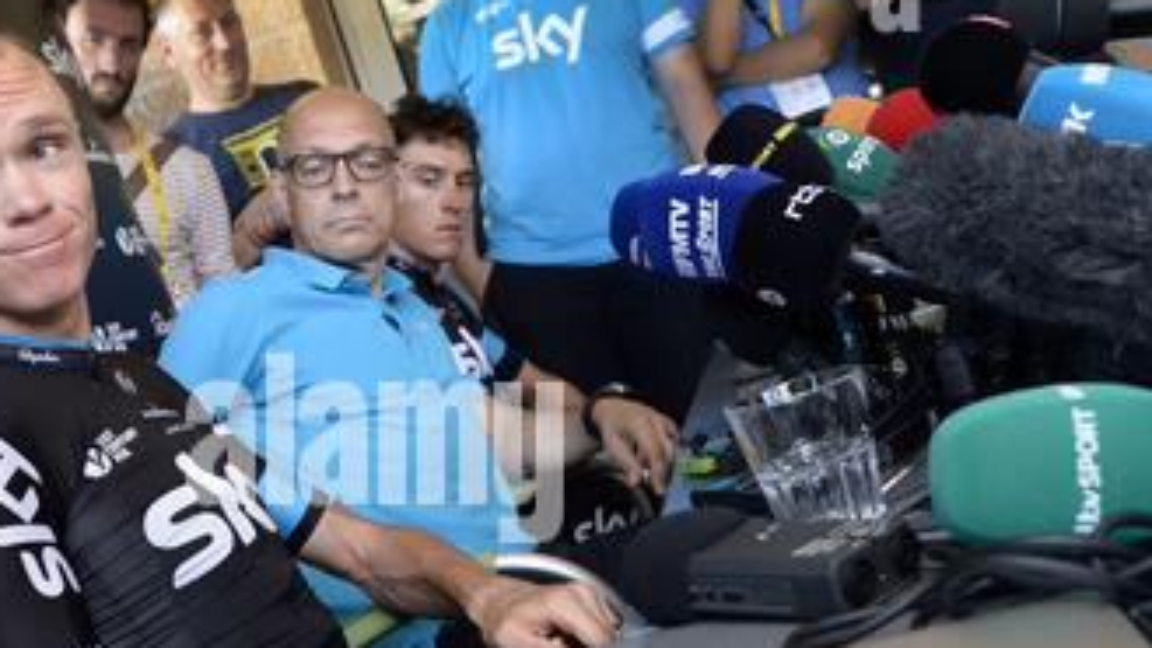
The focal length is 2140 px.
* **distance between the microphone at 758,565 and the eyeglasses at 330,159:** 1.21 meters
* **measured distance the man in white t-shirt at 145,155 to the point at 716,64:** 1.01 meters
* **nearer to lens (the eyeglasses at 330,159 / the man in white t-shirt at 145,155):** the eyeglasses
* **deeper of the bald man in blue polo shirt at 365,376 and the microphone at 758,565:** the bald man in blue polo shirt
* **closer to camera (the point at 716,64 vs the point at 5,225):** the point at 5,225
